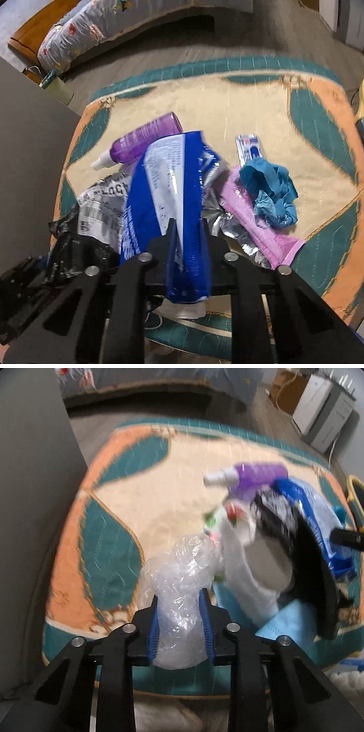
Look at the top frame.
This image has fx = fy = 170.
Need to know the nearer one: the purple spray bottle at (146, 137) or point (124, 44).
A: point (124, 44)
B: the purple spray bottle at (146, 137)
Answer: B
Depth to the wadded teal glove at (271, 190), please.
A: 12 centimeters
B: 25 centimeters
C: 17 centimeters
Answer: A
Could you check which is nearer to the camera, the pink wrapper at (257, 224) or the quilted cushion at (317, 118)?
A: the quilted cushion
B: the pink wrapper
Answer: B
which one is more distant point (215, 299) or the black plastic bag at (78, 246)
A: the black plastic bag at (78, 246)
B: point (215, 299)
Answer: B
